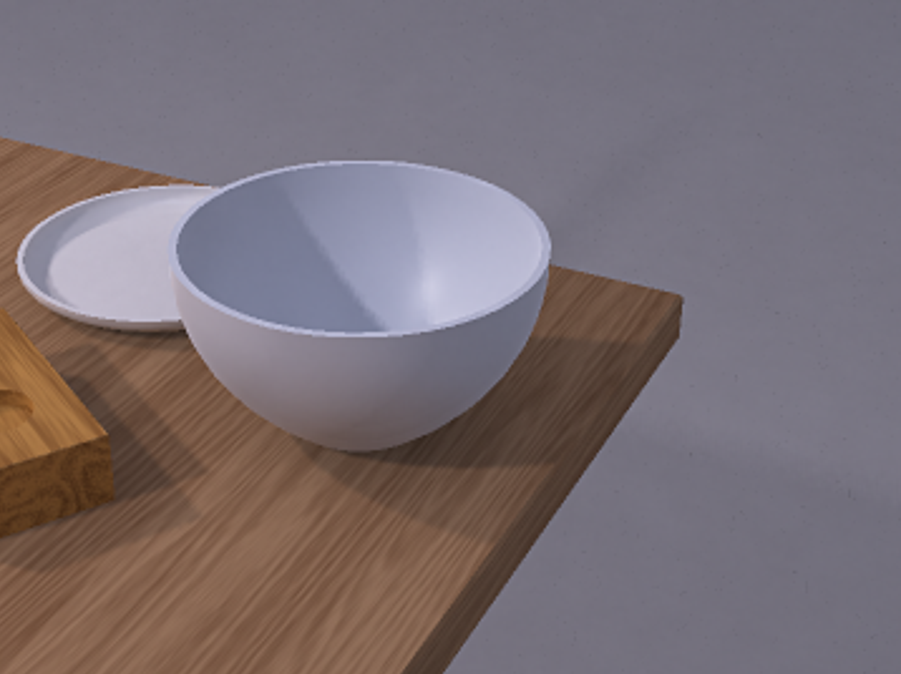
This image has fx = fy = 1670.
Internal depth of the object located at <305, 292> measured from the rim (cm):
9
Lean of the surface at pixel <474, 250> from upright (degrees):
18
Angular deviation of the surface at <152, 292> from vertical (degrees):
90
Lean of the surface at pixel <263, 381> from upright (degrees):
17
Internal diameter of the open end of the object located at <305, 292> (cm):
17
